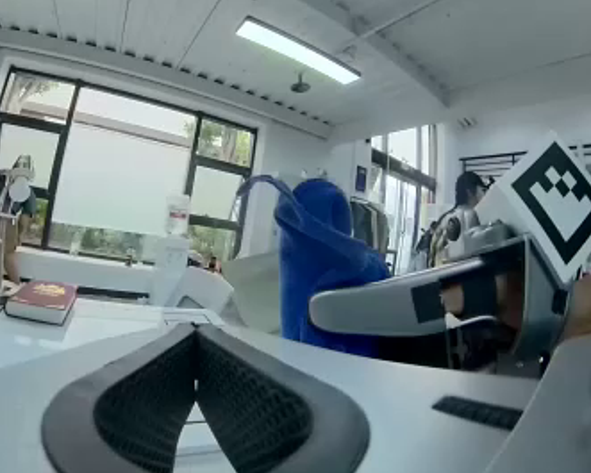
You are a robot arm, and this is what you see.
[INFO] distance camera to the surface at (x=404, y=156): 5.02 metres
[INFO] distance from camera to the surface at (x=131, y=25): 1.73 metres
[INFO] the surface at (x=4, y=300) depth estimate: 0.45 metres
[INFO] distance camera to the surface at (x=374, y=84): 2.91 metres
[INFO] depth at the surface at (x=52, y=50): 1.63 metres
